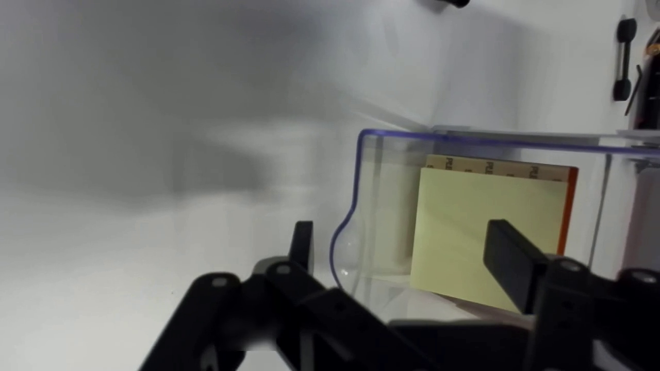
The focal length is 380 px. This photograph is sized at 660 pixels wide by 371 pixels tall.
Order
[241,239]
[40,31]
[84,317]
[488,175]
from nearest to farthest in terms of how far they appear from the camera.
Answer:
[40,31], [84,317], [241,239], [488,175]

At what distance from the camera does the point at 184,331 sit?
0.298ft

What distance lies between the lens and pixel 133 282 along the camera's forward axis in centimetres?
15.7

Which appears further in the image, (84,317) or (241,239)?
(241,239)

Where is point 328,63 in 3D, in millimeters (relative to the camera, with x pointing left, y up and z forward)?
(2, 64, 194)

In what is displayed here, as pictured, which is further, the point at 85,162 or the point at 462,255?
the point at 462,255

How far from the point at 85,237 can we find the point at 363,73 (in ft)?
0.501

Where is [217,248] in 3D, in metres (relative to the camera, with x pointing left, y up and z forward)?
(0.053, -0.028, 0.177)

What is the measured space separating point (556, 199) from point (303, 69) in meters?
0.145

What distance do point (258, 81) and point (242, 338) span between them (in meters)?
0.112

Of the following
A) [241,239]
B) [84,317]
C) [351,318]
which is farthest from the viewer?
[241,239]

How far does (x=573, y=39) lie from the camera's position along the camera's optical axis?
343 millimetres

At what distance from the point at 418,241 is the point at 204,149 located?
137 millimetres

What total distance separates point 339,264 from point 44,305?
138 millimetres

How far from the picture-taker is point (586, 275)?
11.6cm

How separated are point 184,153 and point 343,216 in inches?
3.74

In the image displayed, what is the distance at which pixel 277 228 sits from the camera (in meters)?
0.194

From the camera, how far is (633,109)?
1.522 ft

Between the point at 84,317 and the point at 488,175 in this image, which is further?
the point at 488,175

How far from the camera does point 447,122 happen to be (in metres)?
0.258

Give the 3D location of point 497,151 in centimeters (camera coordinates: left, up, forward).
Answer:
(-9.8, 2.2, 22.4)

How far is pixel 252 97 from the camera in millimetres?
174

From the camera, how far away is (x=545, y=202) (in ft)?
0.650
